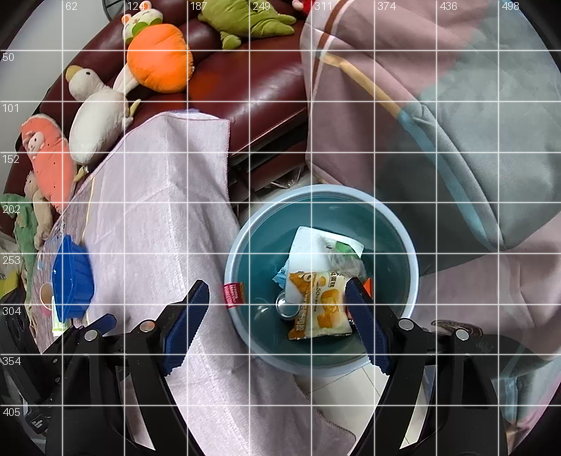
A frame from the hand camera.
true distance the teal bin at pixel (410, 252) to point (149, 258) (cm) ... 31
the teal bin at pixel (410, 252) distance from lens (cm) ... 21
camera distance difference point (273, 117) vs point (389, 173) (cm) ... 21
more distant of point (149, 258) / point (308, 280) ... point (308, 280)
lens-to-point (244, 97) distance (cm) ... 44
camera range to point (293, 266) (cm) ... 36
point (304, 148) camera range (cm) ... 61
